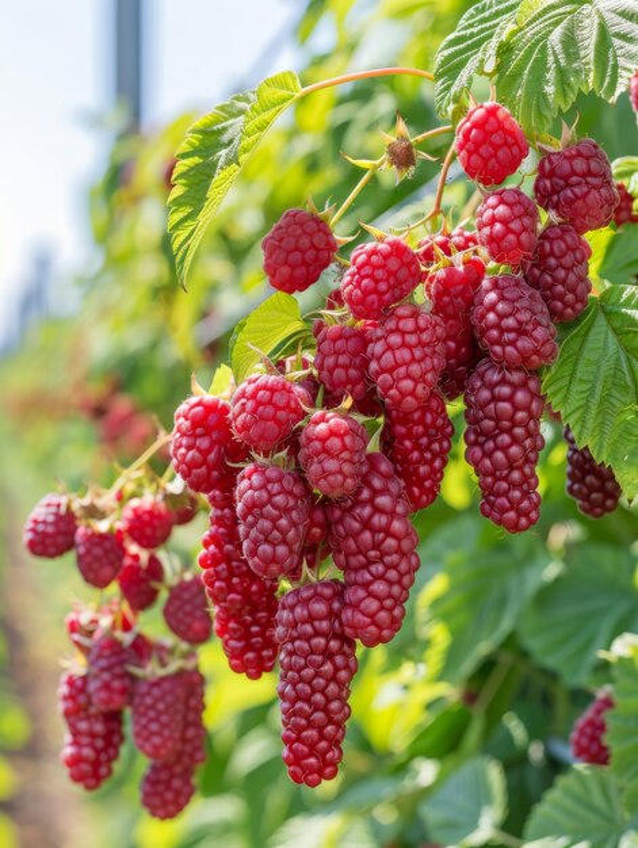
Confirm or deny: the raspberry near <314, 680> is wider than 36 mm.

no

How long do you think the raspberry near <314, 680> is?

49 mm

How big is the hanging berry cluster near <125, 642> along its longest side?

103 mm

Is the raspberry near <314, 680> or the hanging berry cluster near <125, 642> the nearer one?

the raspberry

